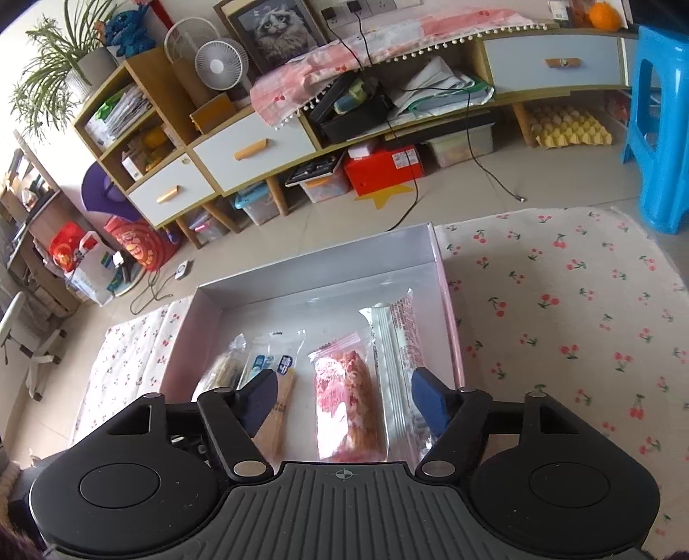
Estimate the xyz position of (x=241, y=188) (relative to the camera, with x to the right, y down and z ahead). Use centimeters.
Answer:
(-35.4, -36.8, 101.0)

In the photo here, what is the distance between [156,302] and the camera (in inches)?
46.35

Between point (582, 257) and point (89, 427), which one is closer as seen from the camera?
point (582, 257)

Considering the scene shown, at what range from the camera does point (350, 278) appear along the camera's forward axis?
0.30 meters

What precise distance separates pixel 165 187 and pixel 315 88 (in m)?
0.66

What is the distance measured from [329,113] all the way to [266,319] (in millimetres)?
723

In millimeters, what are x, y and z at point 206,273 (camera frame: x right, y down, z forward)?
(-524, -89, 1127)

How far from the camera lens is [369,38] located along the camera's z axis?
2.159ft

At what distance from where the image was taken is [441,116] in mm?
750

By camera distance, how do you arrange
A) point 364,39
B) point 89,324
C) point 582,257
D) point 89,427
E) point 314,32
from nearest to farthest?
point 582,257 → point 89,427 → point 364,39 → point 314,32 → point 89,324

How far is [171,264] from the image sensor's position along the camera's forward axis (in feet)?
4.33

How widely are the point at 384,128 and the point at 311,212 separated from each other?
15.33 inches

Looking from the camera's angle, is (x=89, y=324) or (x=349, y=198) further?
(x=89, y=324)

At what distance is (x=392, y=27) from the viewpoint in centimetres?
64.1

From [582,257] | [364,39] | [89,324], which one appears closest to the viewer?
[582,257]

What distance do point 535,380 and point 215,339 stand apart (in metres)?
0.31

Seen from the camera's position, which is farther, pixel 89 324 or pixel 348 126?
pixel 89 324

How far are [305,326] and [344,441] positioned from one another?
0.443ft

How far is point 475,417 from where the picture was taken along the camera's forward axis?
7.5 centimetres

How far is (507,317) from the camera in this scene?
0.726 feet

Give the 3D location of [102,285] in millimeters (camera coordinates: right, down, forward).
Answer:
(-1363, -67, 1429)

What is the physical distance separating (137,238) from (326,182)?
934 mm

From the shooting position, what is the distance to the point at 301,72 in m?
0.72
